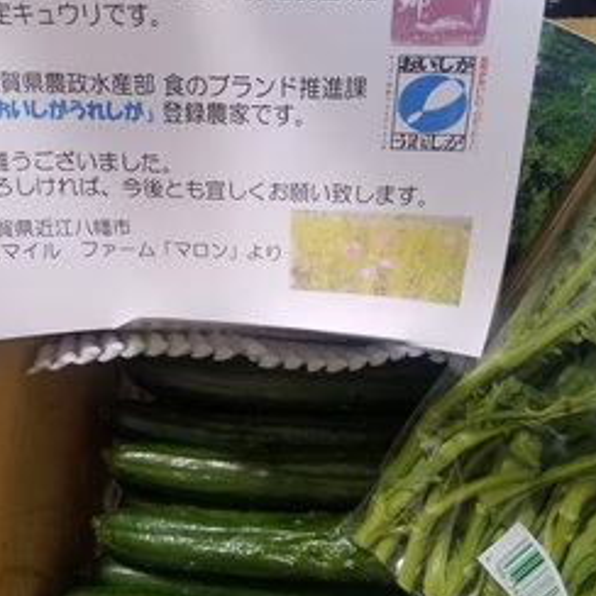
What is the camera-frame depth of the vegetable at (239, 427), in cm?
36.2
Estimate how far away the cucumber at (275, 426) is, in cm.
36.2
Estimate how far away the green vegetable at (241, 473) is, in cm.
34.9
